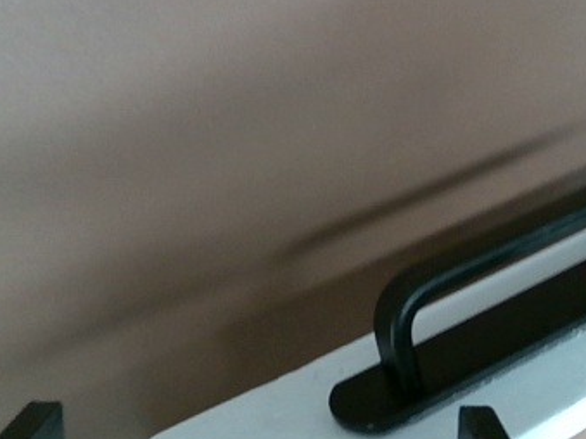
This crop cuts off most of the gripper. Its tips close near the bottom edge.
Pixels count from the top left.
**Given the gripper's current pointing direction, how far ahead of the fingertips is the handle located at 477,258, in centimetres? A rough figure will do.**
5 centimetres.

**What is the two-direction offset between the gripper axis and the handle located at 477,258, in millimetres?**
It's 66 millimetres right and 28 millimetres up in the gripper's frame.

